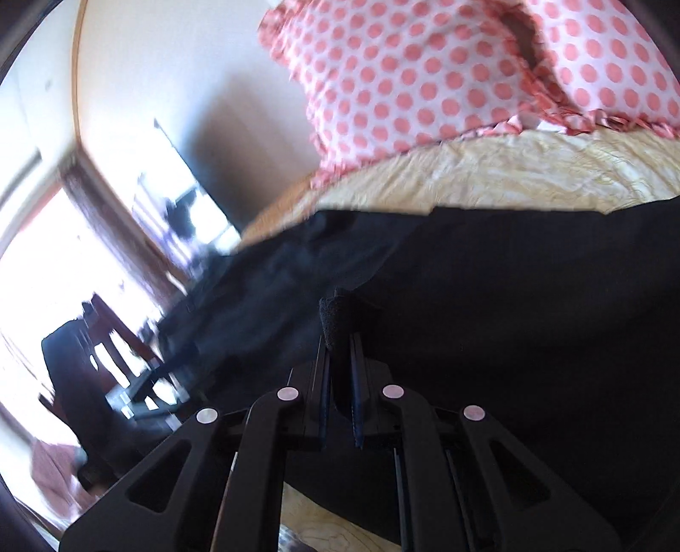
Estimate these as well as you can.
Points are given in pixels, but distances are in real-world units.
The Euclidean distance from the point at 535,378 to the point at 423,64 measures 399 mm.
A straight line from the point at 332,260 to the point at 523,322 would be 173 mm long.
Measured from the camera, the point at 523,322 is 109 mm away.
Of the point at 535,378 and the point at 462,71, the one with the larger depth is the point at 462,71.
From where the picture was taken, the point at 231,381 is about 200 mm away.
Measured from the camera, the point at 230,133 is 726 mm away.
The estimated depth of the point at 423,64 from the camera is 271 mm.
